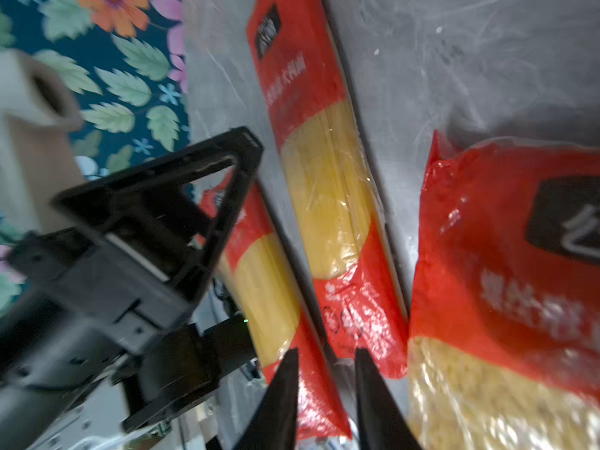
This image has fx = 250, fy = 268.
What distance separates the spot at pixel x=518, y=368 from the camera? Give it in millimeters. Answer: 83
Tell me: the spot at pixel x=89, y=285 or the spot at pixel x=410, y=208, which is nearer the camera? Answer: spot at pixel x=89, y=285
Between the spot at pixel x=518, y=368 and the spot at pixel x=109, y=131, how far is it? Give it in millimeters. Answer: 589
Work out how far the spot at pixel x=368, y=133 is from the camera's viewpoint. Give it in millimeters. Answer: 175
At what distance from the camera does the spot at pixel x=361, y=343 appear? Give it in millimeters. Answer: 181
